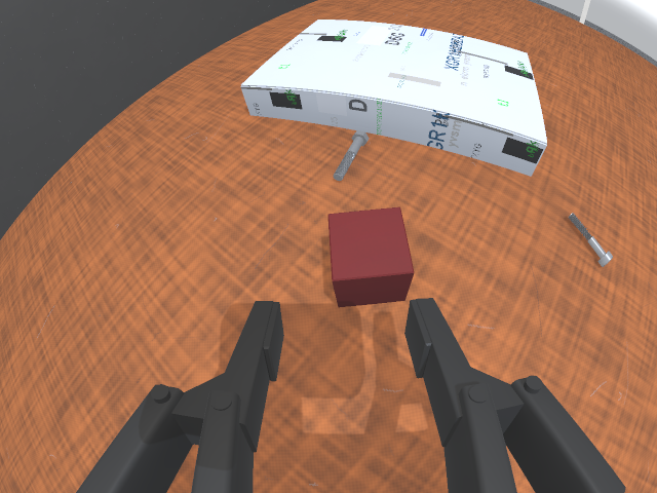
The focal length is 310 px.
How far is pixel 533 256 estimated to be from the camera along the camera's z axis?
0.143m

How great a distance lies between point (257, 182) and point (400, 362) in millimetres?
133

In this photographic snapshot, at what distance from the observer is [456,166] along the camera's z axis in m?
0.178

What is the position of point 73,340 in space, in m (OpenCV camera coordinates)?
(-0.162, 0.060, 0.144)

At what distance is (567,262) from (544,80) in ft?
0.715

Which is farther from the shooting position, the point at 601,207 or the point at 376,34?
the point at 376,34

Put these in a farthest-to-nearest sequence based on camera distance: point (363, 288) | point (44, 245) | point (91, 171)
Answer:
point (91, 171)
point (44, 245)
point (363, 288)

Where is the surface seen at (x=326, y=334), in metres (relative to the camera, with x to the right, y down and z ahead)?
(-0.001, 0.040, 0.136)

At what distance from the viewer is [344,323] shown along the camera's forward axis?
138mm

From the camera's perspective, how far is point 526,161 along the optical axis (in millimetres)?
163

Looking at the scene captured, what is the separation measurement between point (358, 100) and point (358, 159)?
0.127 ft

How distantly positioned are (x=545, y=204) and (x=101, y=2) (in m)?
0.659

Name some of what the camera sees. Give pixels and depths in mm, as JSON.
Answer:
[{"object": "book", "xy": [407, 89], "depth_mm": 178}, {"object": "bolt", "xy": [351, 154], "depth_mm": 182}, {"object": "cube", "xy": [370, 257], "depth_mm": 119}]

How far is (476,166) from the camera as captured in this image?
0.177 m

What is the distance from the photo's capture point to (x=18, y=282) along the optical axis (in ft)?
0.571

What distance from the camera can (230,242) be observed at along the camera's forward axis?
16.7 cm

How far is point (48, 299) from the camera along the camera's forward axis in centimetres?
16.2

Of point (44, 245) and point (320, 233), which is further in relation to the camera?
point (44, 245)
